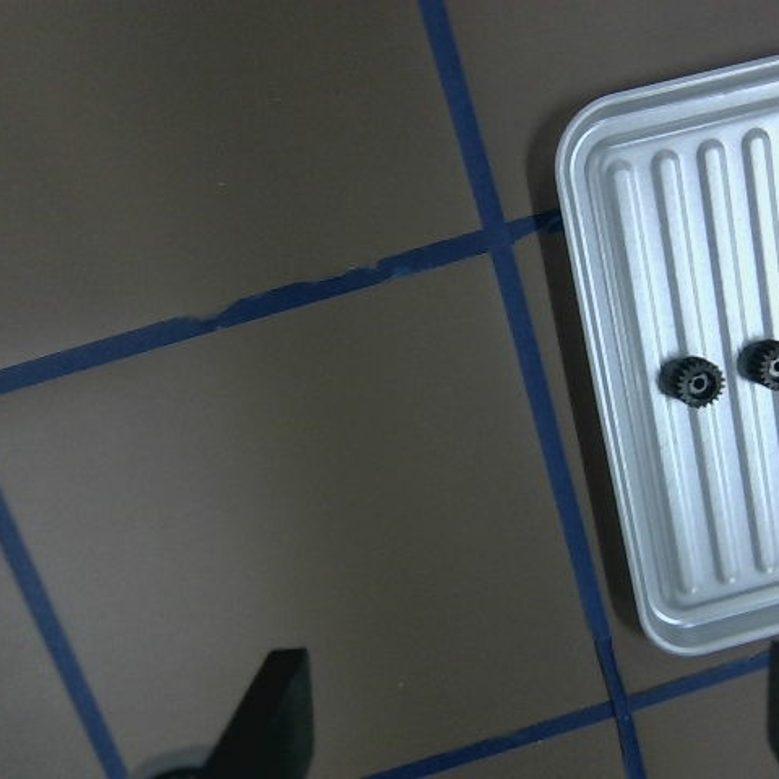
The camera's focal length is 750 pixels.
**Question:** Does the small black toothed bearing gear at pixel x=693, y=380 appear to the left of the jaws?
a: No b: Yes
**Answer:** a

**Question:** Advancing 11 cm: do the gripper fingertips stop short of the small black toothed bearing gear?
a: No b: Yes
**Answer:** b

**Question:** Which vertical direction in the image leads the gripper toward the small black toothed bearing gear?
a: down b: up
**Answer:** b

